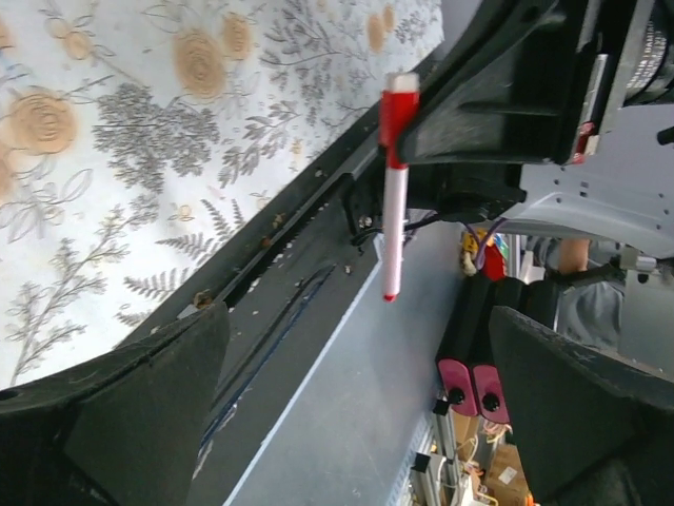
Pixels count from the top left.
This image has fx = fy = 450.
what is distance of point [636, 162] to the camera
roughly 70.0 cm
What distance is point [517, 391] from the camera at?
roughly 11.6 cm
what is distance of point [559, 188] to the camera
roughly 44.0 cm
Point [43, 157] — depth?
roughly 21.6 cm
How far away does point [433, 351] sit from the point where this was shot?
roughly 76.3 cm
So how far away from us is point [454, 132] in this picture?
roughly 20.3 cm
